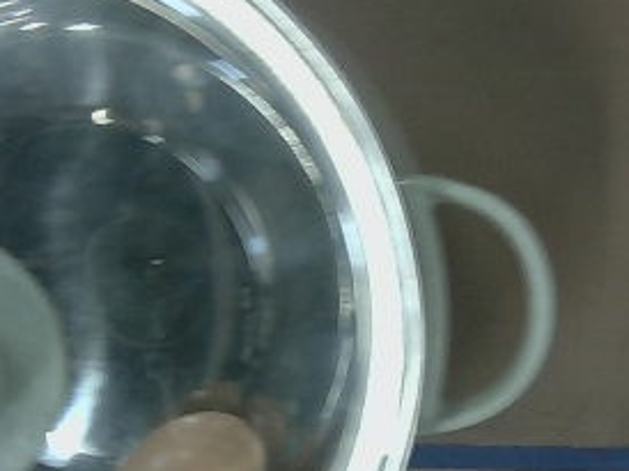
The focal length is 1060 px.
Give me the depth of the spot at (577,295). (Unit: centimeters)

40 centimeters.

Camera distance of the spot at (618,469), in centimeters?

40 centimeters.

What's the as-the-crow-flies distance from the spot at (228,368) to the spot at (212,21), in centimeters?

12 centimeters.

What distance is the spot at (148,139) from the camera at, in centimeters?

36 centimeters.

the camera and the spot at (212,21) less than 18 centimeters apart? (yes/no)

No.

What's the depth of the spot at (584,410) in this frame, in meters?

0.40 meters.

